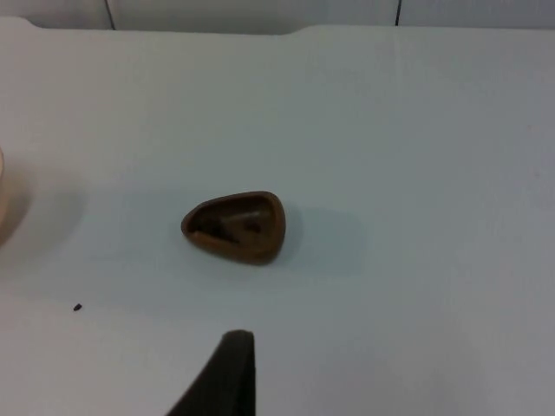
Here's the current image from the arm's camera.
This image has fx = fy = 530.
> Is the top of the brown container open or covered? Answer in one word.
Open
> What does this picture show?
It shows a small brown container on a white surface, with a tiny dark speck nearby and a black gripper part at the bottom edge.
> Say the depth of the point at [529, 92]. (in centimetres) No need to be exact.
62 cm
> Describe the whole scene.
A small brown container with a rounded, tapering shape sits on a plain white surface, with a tiny dark speck lying nearby. Part of a pale object shows at the left edge, and a black gripper part comes in from the bottom.
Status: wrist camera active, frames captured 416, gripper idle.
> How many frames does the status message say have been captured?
The status message says 416 frames have been captured.
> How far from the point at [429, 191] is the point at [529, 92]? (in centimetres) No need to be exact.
21 cm
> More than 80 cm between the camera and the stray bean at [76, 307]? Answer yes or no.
No
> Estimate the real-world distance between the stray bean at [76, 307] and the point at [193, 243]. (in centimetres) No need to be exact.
11 cm
